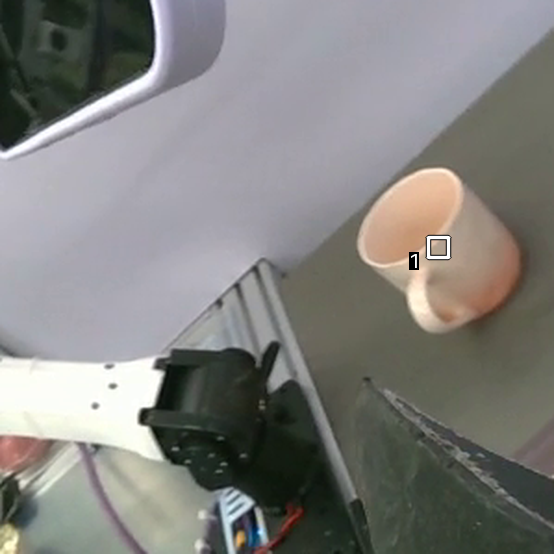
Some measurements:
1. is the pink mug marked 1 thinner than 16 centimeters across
yes
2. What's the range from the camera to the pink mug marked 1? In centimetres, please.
Estimated at 49.2 centimeters.
